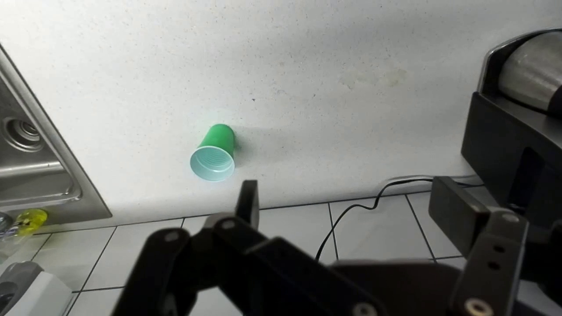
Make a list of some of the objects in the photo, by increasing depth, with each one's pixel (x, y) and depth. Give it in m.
- black coffee maker: [513, 138], 0.545 m
- green plastic cup: [213, 160], 0.691 m
- stainless steel sink: [38, 169], 0.891 m

